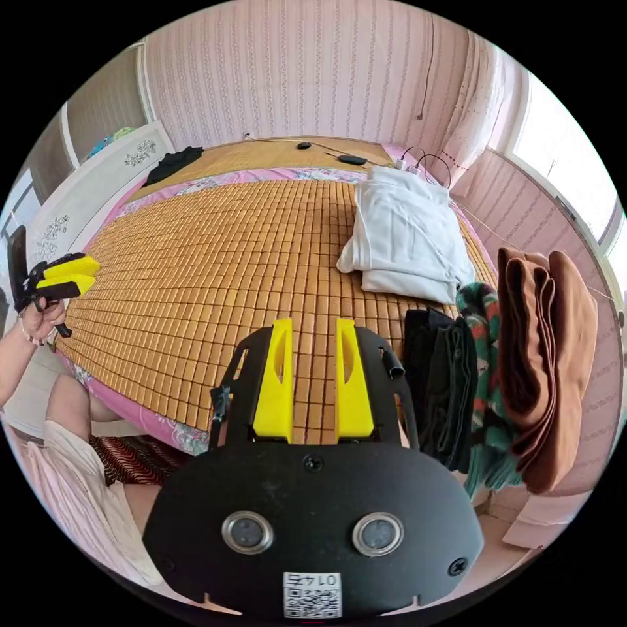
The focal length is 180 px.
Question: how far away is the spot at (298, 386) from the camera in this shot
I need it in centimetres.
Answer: around 31.1cm

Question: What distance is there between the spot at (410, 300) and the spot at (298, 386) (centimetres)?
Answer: around 31.5cm

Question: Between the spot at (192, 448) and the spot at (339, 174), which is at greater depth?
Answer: the spot at (339, 174)

